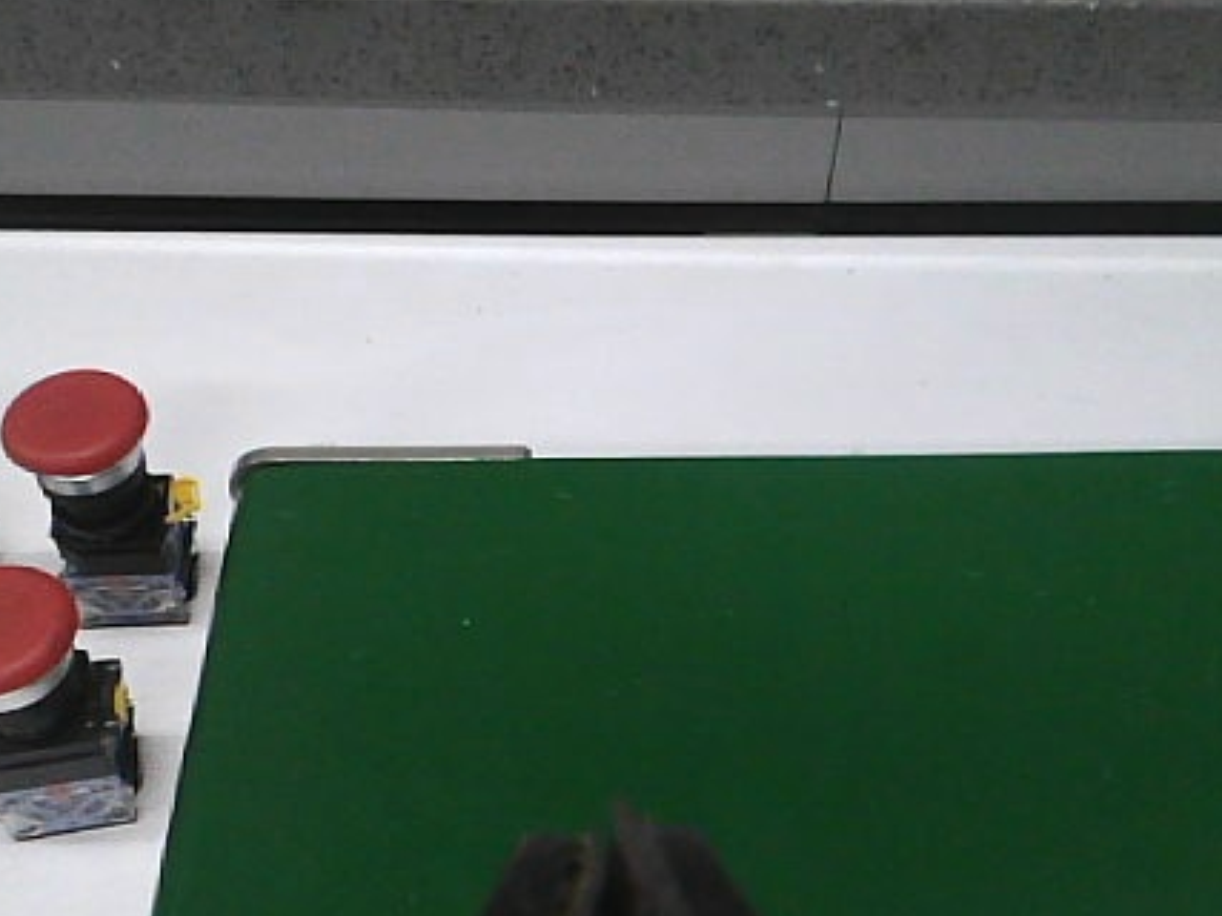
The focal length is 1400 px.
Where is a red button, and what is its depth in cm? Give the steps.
Pixel: (75, 422)
Endpoints: (1, 423), (144, 423)
Size in pixels = 144 − 1 = 143 px
Actual size ≈ 3.7 cm
Depth = focal length × actual size ÷ size in pixels = 1400 × 3.7 ÷ 143 = 36.2 cm
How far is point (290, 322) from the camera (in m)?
0.509
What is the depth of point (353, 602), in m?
0.344
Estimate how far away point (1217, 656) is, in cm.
33.3
